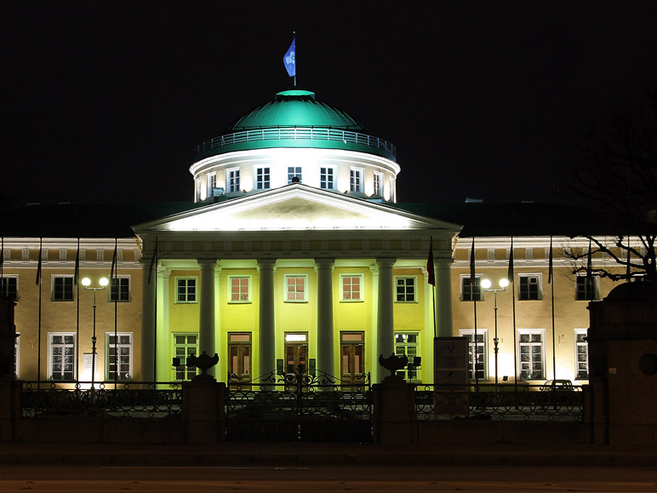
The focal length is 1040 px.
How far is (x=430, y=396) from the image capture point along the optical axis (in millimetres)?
28063

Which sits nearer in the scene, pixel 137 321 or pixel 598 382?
pixel 598 382

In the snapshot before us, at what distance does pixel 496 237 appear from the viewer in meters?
56.6

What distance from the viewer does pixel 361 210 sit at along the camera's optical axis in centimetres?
5157

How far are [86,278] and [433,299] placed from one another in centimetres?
1777

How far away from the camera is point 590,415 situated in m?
23.5

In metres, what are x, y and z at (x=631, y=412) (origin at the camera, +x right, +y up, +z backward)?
(6.65, -3.65, -23.09)

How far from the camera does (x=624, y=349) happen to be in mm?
23027

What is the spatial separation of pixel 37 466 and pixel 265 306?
31.5 metres

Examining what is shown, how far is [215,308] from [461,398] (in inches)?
1096

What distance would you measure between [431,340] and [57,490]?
42057mm

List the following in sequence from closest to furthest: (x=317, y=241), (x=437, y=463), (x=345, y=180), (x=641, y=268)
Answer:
(x=437, y=463) → (x=641, y=268) → (x=317, y=241) → (x=345, y=180)

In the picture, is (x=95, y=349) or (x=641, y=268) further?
(x=95, y=349)

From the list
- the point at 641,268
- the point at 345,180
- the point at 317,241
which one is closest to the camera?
the point at 641,268

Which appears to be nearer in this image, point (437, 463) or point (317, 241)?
point (437, 463)

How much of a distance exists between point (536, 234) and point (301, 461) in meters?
38.6

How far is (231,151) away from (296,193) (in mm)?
11663

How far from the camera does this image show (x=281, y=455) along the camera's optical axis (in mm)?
20590

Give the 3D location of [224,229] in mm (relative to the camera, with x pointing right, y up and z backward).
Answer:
(-5197, 849, -51890)

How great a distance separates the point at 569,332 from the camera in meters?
56.8

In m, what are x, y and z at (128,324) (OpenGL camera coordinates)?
(-10.97, -4.30, -56.98)

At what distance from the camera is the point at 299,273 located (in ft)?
185

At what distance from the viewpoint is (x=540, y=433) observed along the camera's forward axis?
2349 cm
